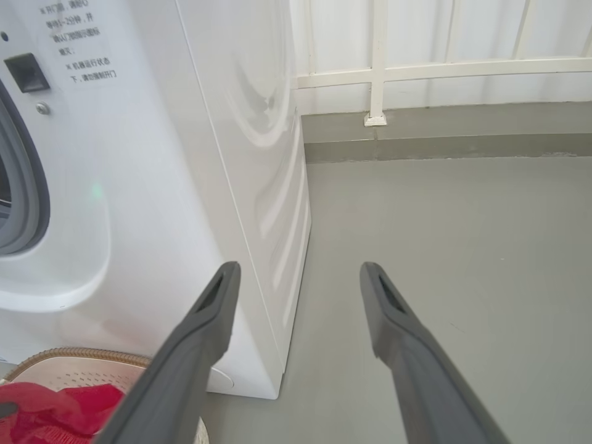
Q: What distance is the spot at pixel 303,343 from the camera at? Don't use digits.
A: Fifty-two centimetres
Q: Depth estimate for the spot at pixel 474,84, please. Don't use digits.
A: One hundred ten centimetres
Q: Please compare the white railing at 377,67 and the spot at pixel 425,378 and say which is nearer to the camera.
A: The spot at pixel 425,378
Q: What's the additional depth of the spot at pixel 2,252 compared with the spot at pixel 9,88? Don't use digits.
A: Twelve centimetres
